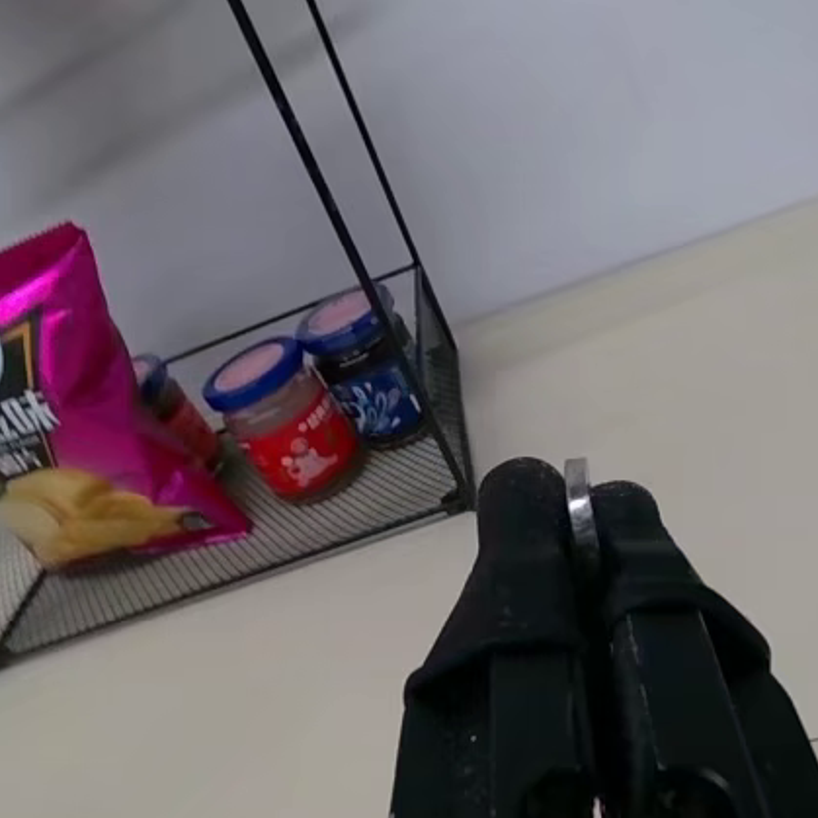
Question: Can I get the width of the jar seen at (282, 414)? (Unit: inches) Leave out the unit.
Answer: 2.2

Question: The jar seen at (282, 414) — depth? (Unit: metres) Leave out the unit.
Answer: 0.412

